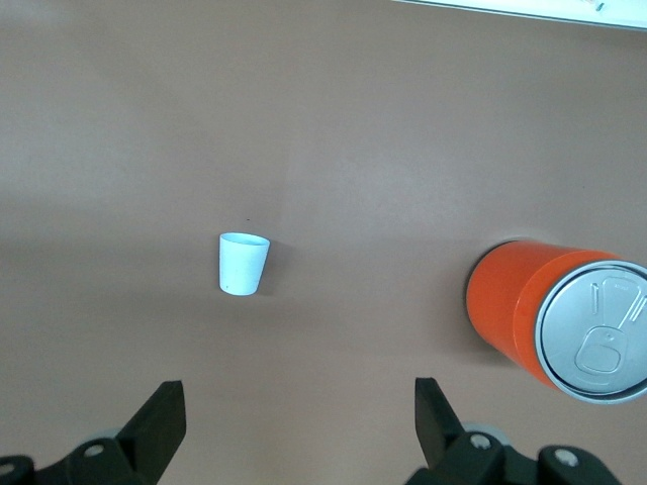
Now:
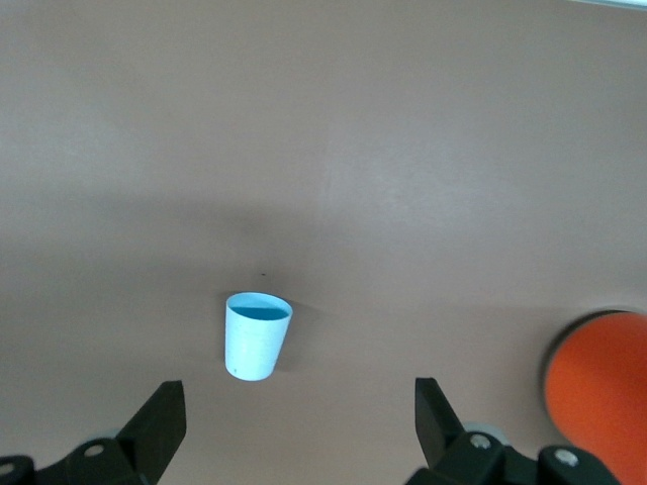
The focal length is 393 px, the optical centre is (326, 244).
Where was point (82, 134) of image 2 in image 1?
[110, 116]
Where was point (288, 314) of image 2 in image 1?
[267, 244]
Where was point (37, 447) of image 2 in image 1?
[73, 363]
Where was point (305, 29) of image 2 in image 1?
[276, 36]
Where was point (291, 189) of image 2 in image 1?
[268, 154]
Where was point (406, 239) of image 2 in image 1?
[356, 190]
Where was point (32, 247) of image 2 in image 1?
[71, 203]
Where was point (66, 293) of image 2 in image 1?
[96, 238]
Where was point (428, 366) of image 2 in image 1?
[377, 287]
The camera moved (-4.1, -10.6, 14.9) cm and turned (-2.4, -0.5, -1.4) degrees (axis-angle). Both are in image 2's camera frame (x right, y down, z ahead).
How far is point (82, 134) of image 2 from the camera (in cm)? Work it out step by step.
Same point in image 1: (110, 116)
Lens distortion: small
Without the rotation = (110, 116) rotated by (2.4, 0.5, 1.4) degrees = (115, 93)
Parallax in y = 93 - 134 = -41 px
Pixels from centre = 93 - 244 = -151 px
Depth = (focal length × move down - pixels from centre × move ahead) / parallax = (393 × (-10.6) - (-151) × 14.9) / (-41) = (-4165.8 - (-2249.9)) / (-41) = -1915.9 / (-41) = 46.7 cm
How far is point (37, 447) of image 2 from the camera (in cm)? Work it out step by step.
Same point in image 1: (73, 363)
Lens distortion: small
Without the rotation = (73, 363) rotated by (2.4, 0.5, 1.4) degrees = (78, 339)
Parallax in y = 339 - 447 = -108 px
Pixels from centre = 339 - 244 = 95 px
Depth = (focal length × move down - pixels from centre × move ahead) / parallax = (393 × (-10.6) - 95 × 14.9) / (-108) = (-4165.8 - 1415.5) / (-108) = -5581.3 / (-108) = 51.7 cm
